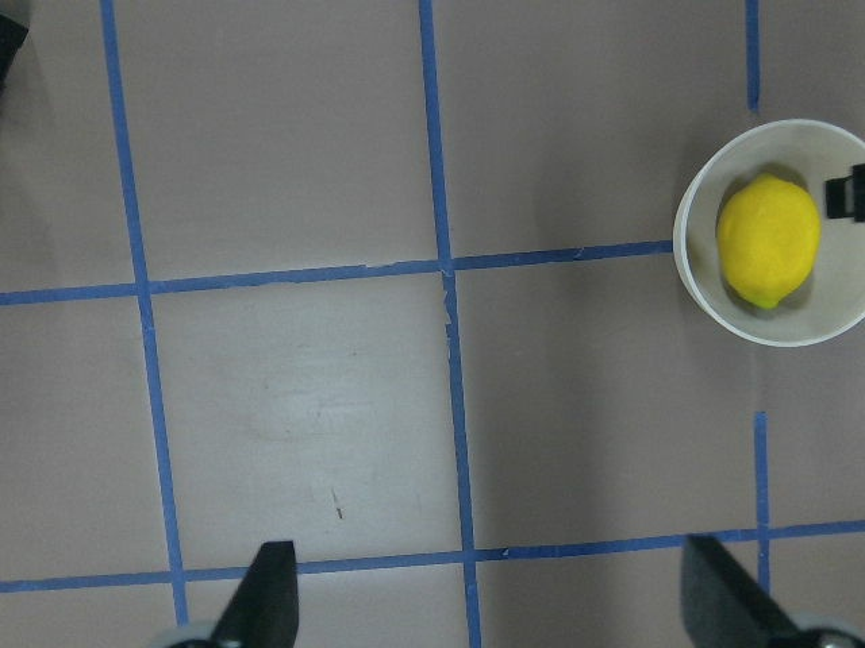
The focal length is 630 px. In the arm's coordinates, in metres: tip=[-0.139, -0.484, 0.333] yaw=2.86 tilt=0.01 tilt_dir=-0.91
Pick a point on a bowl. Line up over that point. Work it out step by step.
Bowl: pixel (806, 151)
Where the gripper would land: (456, 357)
Offset right in the picture: about 0.246 m
Offset up in the picture: about 0.149 m
Picture right, in the arm's axes = (cos(yaw), sin(yaw)) = (cos(2.86), sin(2.86)) = (-0.961, 0.278)
Picture up, in the arm's axes = (-sin(yaw), cos(yaw)) = (-0.278, -0.961)
Move = offset right * picture right + offset up * picture up = 0.246 * (-0.961, 0.278) + 0.149 * (-0.278, -0.961) = (-0.278, -0.075) m
Goal = tip + move = (-0.139, -0.484) + (-0.278, -0.075) = (-0.417, -0.559) m
Length of the move = sqrt((-0.278)^2 + (-0.075)^2) = 0.288 m
Lined up to begin with (within 0.02 m)? 0.288 >= 0.02, so no
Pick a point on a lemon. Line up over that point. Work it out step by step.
Lemon: pixel (771, 222)
Where the gripper would land: (456, 357)
Offset right in the picture: about 0.215 m
Offset up in the picture: about 0.100 m
Picture right, in the arm's axes = (cos(yaw), sin(yaw)) = (cos(2.86), sin(2.86)) = (-0.961, 0.278)
Picture up, in the arm's axes = (-sin(yaw), cos(yaw)) = (-0.278, -0.961)
Move = offset right * picture right + offset up * picture up = 0.215 * (-0.961, 0.278) + 0.100 * (-0.278, -0.961) = (-0.234, -0.036) m
Goal = tip + move = (-0.139, -0.484) + (-0.234, -0.036) = (-0.373, -0.520) m
Length of the move = sqrt((-0.234)^2 + (-0.036)^2) = 0.237 m
Lined up to begin with (within 0.02 m)? 0.237 >= 0.02, so no
